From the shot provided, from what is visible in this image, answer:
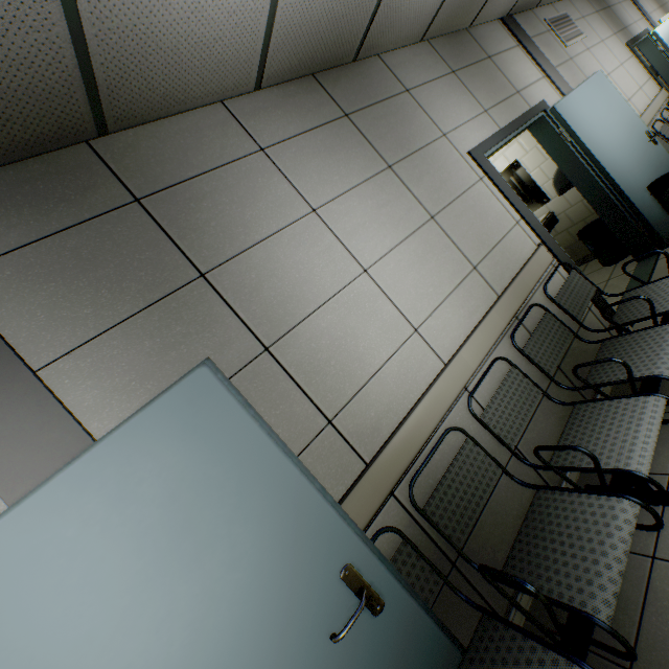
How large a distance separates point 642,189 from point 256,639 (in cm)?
540

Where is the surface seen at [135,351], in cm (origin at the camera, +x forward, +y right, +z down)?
(145, -86, 7)

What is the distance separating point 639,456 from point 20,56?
298 cm

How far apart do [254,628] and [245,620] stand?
0.15 feet

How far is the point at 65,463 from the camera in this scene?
1226 millimetres

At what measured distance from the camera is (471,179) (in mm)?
2820

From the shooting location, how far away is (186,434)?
125 cm

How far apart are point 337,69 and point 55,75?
1.96m

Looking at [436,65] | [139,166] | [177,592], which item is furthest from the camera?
[436,65]

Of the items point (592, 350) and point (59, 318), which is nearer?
point (59, 318)

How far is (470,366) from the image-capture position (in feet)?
6.94

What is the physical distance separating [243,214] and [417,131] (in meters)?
1.77

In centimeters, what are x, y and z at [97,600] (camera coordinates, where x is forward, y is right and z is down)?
(105, -75, 84)

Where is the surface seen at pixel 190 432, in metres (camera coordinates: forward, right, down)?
(1.26, -0.54, 0.37)

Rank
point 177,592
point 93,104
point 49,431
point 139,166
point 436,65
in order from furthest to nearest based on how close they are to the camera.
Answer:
point 436,65 → point 139,166 → point 93,104 → point 49,431 → point 177,592

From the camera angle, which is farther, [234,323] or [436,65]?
[436,65]

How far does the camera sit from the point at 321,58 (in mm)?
2342

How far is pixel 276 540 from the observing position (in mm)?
1261

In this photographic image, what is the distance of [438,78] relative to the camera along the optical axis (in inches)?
122

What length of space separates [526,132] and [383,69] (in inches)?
117

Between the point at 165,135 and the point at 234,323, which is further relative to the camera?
the point at 165,135

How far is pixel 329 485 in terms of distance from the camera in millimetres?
1599

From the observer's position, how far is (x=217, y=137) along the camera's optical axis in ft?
6.42
